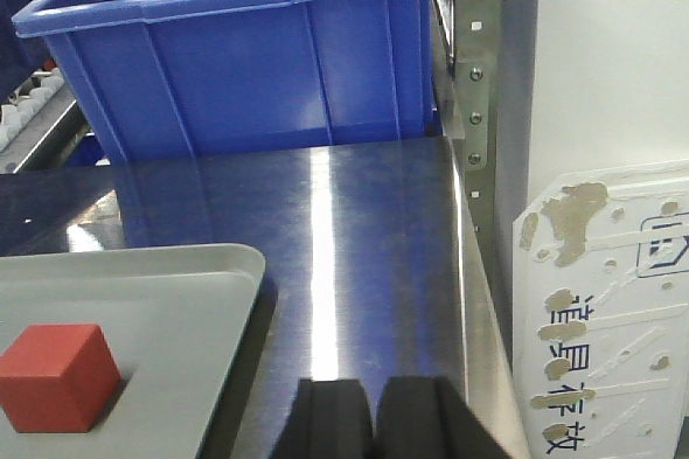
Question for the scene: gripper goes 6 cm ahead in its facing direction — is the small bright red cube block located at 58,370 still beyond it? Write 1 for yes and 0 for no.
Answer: 1
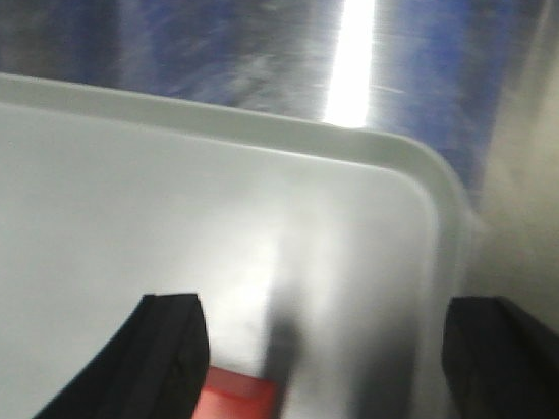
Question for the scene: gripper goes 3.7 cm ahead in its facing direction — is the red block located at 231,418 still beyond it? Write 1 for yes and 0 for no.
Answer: 0
